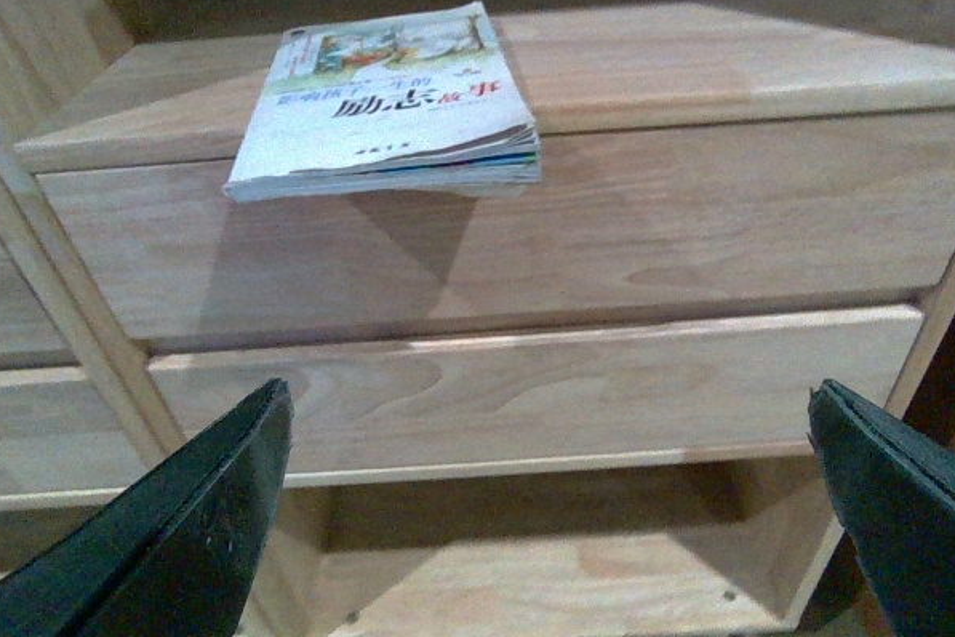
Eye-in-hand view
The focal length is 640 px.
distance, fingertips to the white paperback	268mm
